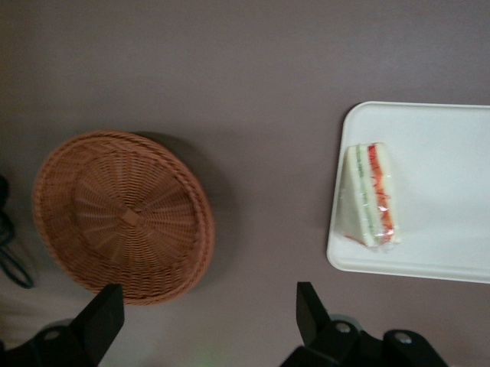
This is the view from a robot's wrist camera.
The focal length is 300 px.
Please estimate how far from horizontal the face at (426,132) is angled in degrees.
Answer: ~1 degree.
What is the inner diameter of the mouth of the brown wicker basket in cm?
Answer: ~27.2 centimeters.
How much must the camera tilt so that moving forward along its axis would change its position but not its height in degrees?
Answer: ~71 degrees.
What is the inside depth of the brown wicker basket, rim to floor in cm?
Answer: ~4.1 centimeters.
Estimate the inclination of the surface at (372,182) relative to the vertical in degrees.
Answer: ~40 degrees.
